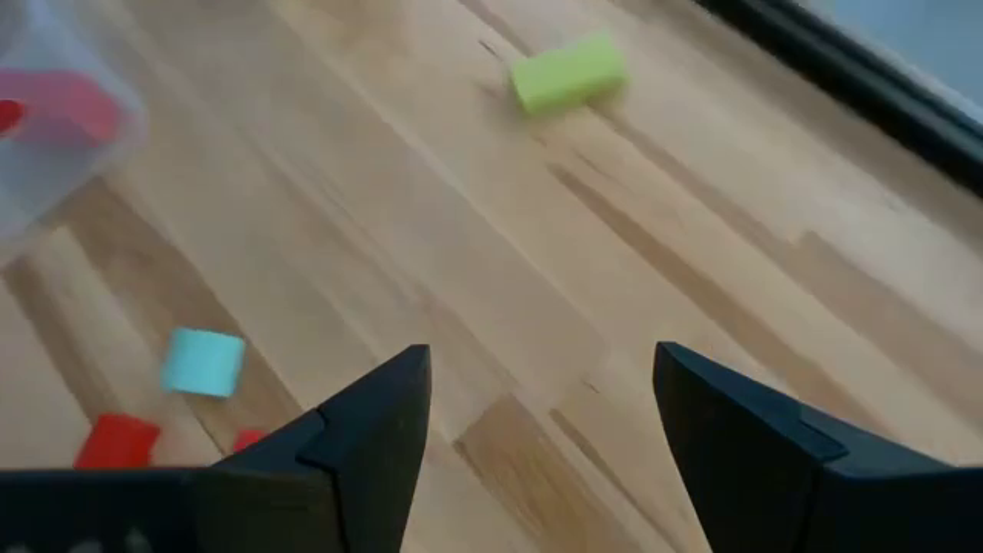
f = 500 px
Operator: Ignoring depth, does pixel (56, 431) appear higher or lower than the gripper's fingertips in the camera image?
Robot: Lower
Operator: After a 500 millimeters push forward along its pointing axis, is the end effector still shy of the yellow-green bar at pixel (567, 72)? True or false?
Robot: False
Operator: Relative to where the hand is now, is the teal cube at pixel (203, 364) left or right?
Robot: Left
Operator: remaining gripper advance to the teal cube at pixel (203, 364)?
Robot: 11.6 centimeters
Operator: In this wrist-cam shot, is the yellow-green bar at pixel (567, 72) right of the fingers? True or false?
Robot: True
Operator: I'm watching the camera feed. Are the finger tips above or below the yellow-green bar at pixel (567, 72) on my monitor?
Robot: Below
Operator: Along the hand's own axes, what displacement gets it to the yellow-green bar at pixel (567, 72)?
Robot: Right: 2.6 centimeters / up: 6.6 centimeters / forward: 20.0 centimeters
